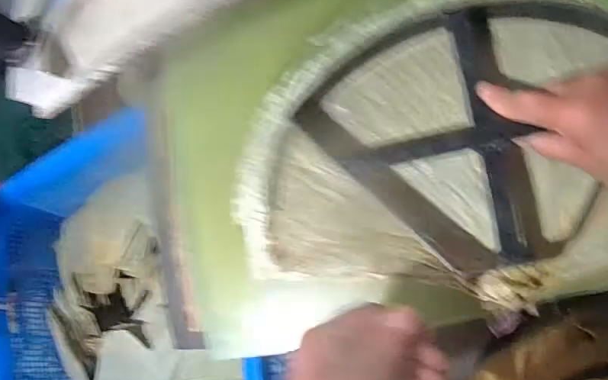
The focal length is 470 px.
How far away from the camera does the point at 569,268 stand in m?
0.305

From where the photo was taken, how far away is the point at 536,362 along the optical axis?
355mm

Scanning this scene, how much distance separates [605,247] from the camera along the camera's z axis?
0.294m

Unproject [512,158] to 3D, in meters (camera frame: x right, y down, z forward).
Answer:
(0.157, -0.024, 0.329)

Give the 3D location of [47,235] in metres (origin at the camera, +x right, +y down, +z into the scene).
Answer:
(-0.707, 0.125, 1.142)

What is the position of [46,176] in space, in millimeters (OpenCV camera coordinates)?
(-674, -32, 1084)

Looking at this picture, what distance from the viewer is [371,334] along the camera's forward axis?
0.270 metres

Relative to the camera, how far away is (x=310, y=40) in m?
0.422

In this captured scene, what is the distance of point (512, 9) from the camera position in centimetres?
34.6

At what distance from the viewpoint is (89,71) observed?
42.4 cm

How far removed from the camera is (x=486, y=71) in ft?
1.141

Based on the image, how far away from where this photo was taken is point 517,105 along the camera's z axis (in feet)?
0.945
